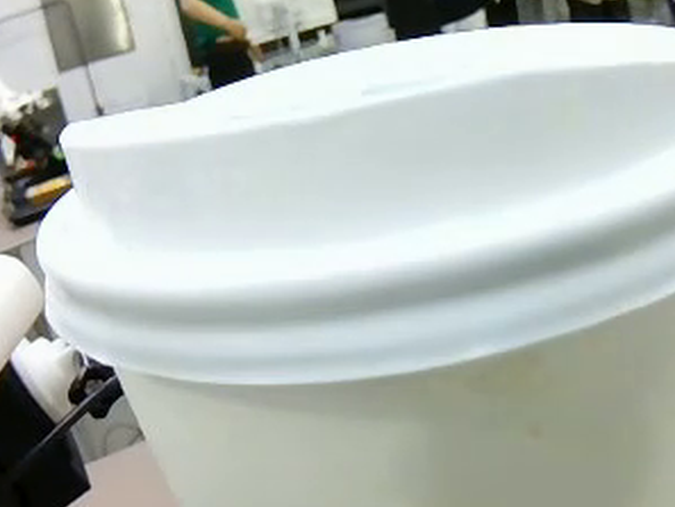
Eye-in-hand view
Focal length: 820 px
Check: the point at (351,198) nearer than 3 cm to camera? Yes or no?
no
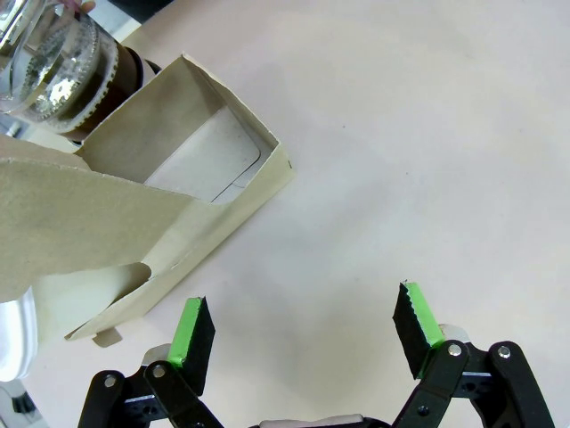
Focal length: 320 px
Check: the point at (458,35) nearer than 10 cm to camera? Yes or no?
no
